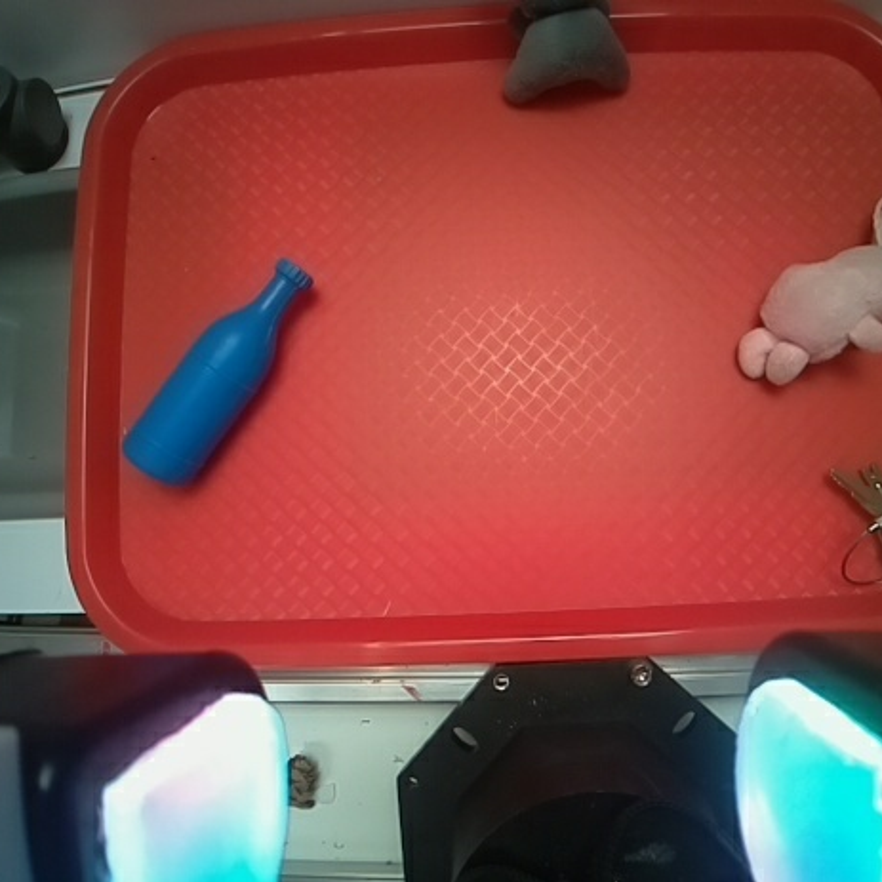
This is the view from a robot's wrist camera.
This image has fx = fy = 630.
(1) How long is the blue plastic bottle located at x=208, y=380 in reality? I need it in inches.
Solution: 4 in.
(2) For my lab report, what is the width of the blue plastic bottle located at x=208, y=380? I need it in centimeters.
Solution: 3 cm.
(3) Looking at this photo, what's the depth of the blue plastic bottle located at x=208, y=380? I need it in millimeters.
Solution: 269 mm.
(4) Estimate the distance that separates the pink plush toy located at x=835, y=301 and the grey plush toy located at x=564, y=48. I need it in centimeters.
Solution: 17 cm.
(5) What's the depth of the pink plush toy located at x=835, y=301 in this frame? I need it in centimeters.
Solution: 26 cm.
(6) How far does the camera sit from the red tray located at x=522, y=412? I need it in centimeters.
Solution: 29 cm.
